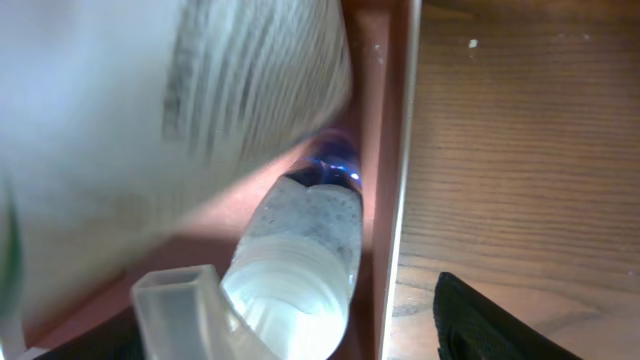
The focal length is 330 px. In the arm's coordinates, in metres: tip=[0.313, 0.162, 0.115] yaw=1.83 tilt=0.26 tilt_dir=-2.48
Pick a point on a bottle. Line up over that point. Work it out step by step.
Bottle: at (290, 279)
Going straight down, the gripper lands at: (336, 195)
Error right in the picture ≈ -0.009 m
Error up in the picture ≈ 0.000 m
Picture right, in the arm's axes = (cos(yaw), sin(yaw)) = (cos(1.83), sin(1.83)) = (-0.256, 0.967)
Picture up, in the arm's axes = (-sin(yaw), cos(yaw)) = (-0.967, -0.256)
Move = error right * picture right + error up * picture up = -0.009 * (-0.256, 0.967) + 0.000 * (-0.967, -0.256) = (0.002, -0.009) m
New position = tip + move = (0.313, 0.162) + (0.002, -0.009) = (0.315, 0.153) m
Distance to move = sqrt(0.002^2 + (-0.009)^2) = 0.009 m
Lined up before the move (within 0.02 m)? 0.009 < 0.02, so yes
